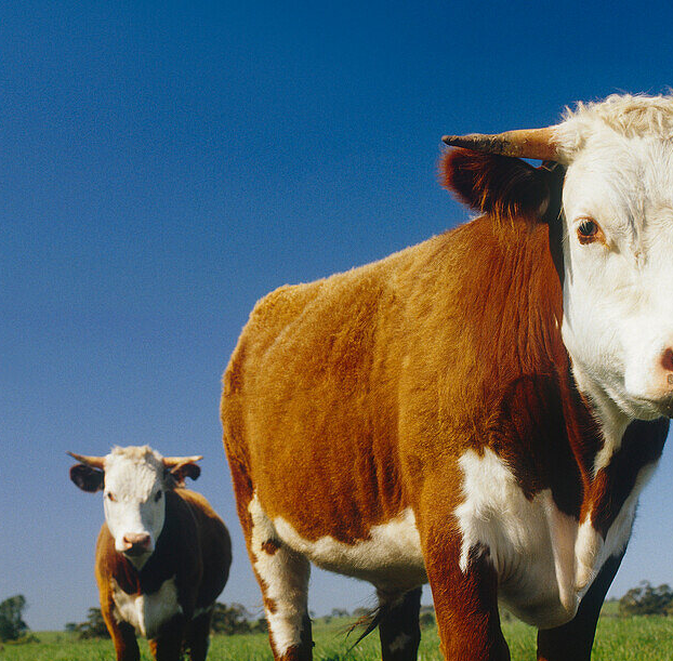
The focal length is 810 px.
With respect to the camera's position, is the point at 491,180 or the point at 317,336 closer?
the point at 491,180

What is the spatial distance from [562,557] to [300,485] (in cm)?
171

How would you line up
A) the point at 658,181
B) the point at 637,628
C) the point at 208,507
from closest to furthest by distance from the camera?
the point at 658,181 → the point at 637,628 → the point at 208,507

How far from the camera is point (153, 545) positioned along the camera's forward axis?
8198mm

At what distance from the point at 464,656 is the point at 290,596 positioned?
2.29 metres

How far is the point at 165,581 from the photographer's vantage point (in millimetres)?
8835

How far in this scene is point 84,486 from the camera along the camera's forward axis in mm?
9409

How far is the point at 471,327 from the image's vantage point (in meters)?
3.36

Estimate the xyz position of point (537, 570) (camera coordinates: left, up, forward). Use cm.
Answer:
(-78, -93, 305)

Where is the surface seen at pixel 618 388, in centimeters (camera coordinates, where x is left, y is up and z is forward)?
(-99, -21, 281)

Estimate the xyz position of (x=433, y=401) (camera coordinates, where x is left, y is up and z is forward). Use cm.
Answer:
(-40, -30, 330)

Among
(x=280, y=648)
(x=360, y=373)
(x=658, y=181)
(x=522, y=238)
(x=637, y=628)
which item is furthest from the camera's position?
(x=637, y=628)

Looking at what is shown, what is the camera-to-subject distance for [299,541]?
450cm

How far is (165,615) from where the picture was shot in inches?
343

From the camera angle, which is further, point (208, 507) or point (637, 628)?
point (208, 507)

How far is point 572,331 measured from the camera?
303cm

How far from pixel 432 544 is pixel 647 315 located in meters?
1.16

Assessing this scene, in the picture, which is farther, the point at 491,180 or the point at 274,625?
the point at 274,625

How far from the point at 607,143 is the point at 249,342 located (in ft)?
10.4

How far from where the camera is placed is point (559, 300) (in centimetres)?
318

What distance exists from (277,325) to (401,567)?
2.09 m

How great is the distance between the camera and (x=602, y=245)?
9.39ft

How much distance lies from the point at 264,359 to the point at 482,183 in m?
2.24
